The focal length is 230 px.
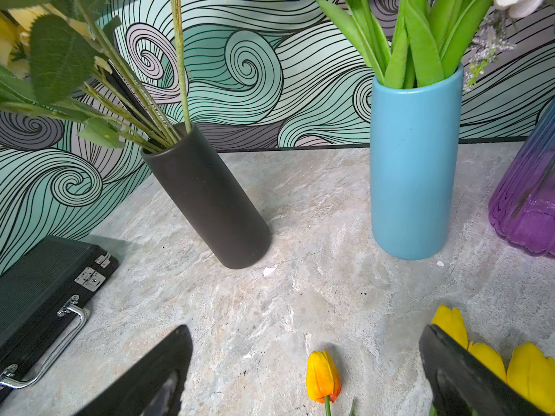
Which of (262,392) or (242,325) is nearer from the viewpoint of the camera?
(262,392)

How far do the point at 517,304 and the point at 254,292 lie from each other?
330 mm

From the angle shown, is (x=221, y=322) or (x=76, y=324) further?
(x=76, y=324)

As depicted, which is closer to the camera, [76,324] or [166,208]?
[76,324]

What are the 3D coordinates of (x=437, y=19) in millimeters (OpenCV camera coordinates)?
(115, -126, 155)

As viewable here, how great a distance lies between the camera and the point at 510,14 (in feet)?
0.411

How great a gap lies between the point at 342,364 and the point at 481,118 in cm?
47.6

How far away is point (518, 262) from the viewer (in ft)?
0.842

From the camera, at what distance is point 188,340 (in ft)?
0.325

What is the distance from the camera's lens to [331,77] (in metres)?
0.486

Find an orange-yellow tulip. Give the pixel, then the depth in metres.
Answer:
[321, 377], 0.236 metres

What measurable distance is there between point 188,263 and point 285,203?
0.701ft

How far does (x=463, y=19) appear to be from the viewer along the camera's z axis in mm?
145

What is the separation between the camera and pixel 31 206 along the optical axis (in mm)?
618

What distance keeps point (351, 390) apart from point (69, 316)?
49.4 cm

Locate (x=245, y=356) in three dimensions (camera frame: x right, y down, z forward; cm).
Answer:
(-4.0, 18.0, 31.0)

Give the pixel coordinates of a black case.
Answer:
(18, 305)

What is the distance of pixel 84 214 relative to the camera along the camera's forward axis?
70.7 centimetres

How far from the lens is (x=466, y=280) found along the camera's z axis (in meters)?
0.267
